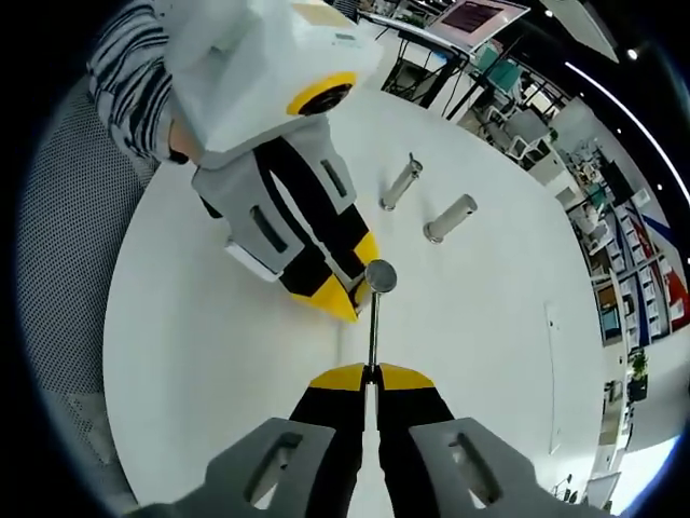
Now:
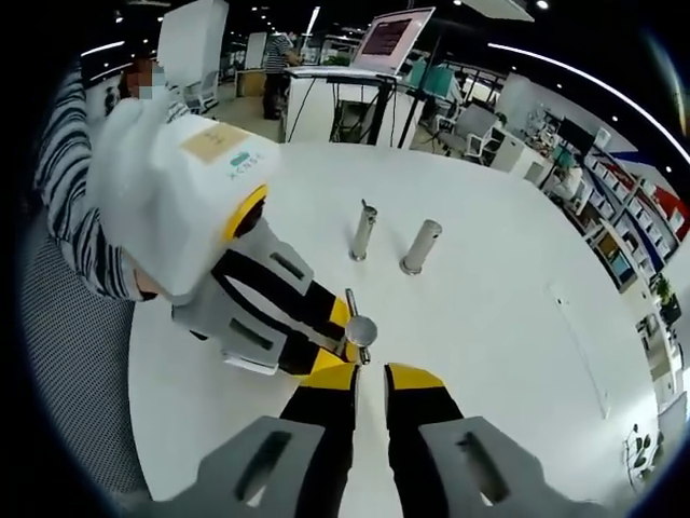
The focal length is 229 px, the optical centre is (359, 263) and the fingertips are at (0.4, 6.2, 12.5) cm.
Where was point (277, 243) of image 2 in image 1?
[332, 152]
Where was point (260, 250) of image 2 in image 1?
[313, 151]
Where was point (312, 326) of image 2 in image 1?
[331, 251]
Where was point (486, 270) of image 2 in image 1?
[500, 265]
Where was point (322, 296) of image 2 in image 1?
[356, 224]
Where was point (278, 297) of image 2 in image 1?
[310, 207]
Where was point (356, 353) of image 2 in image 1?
[367, 296]
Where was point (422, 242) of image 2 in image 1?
[453, 214]
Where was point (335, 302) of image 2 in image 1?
[366, 236]
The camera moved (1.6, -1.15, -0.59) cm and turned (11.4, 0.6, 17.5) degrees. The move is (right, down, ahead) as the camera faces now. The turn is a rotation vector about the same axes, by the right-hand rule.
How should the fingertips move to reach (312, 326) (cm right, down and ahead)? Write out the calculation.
Match in image 1: (331, 251)
Lens distortion: too large to triangulate
Estimated depth ~ 15.9 cm
Right of the camera ~ -3.4 cm
Down from the camera ~ 4.5 cm
Offset = (right, down, depth) - fingertips = (-3.4, 4.5, 15.9) - (0.4, 6.2, 12.5) = (-3.8, -1.7, 3.4) cm
Between the fingers? no
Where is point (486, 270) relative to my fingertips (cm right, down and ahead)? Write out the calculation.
Match in image 1: (500, 265)
Lens distortion: too large to triangulate
Estimated depth ~ 28.5 cm
Right of the camera ~ 17.8 cm
Down from the camera ~ 0.9 cm
Offset = (right, down, depth) - fingertips = (17.8, 0.9, 28.5) - (0.4, 6.2, 12.5) = (17.4, -5.3, 16.0) cm
Between the fingers? no
